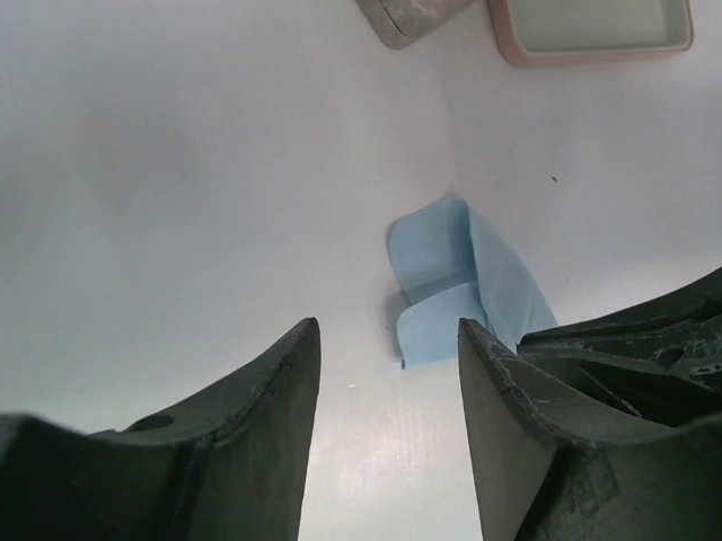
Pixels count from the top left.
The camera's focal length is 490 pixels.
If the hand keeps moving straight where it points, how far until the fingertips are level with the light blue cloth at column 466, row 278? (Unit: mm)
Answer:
73 mm
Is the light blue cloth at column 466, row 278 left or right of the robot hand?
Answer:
right
